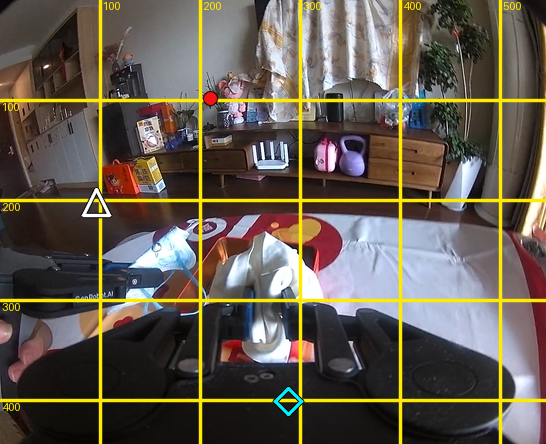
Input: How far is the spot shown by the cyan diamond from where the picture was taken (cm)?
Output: 4.5 cm
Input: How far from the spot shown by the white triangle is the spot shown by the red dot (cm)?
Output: 155.3 cm
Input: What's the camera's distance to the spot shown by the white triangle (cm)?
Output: 217.0 cm
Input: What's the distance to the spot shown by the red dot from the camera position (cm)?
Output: 179.4 cm
